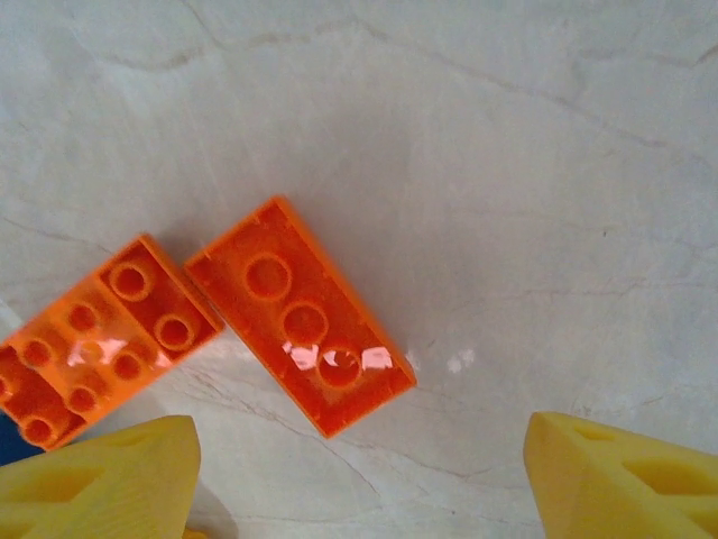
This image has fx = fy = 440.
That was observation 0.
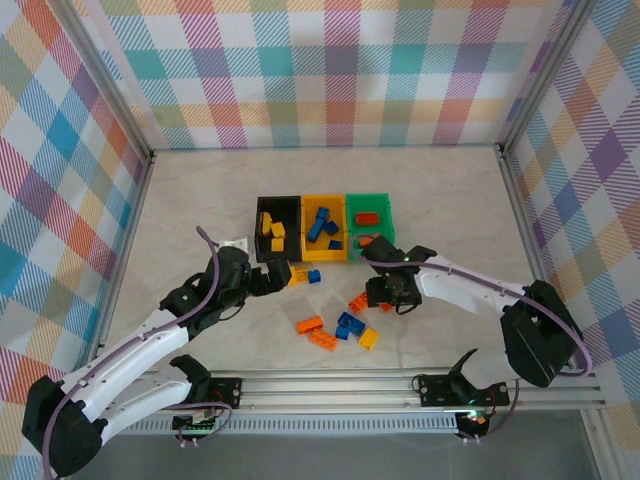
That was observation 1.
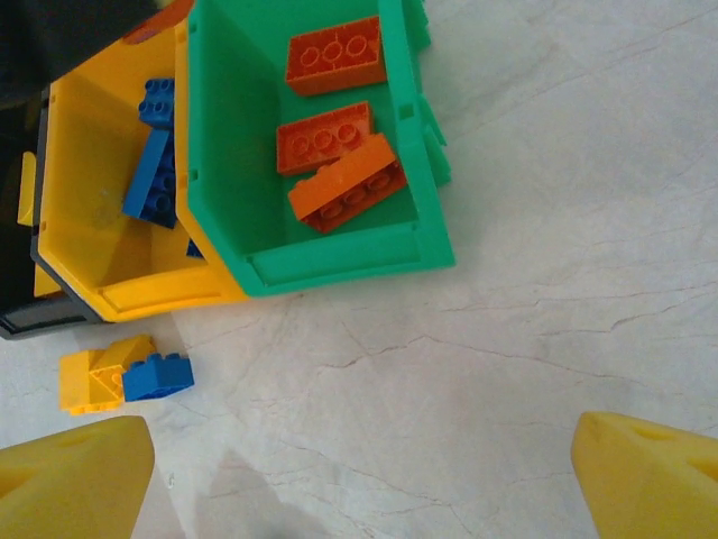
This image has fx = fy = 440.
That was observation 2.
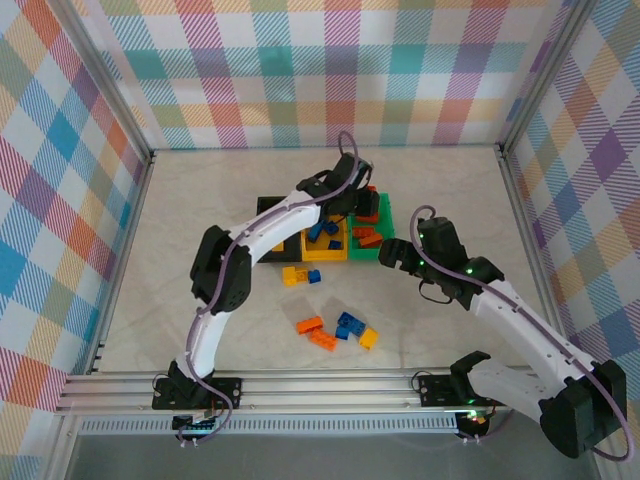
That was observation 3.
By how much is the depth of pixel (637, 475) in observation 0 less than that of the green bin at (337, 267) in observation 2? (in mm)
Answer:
161 mm
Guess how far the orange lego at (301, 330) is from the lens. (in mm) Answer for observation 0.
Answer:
about 117 mm
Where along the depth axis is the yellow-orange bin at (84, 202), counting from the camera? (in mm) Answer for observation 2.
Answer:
about 291 mm
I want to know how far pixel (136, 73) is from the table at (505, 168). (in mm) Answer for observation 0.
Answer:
about 101 mm
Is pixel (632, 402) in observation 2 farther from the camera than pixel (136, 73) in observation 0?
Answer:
yep
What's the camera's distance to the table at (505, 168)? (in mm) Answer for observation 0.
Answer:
about 121 mm
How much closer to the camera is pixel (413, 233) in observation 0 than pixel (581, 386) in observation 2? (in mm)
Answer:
82 mm
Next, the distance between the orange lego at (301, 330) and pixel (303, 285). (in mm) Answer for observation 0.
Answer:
about 12 mm
